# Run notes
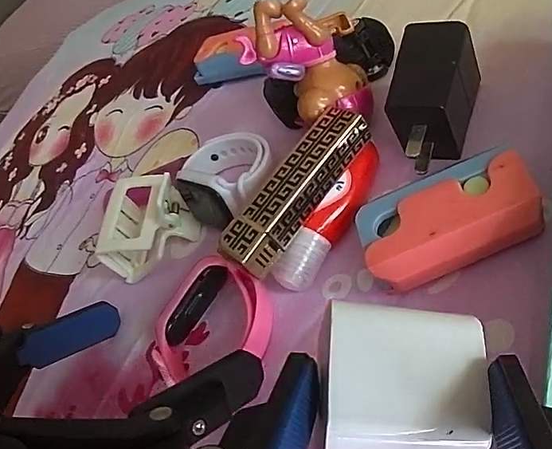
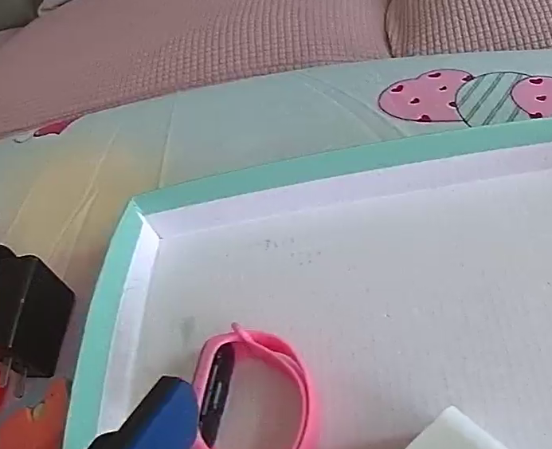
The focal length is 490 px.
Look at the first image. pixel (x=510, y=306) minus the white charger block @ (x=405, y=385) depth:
0.05 meters.
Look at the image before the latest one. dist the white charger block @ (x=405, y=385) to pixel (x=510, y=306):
0.07 meters.
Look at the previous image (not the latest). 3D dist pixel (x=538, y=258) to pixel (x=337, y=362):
0.10 meters.
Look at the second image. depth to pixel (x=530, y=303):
0.17 meters.
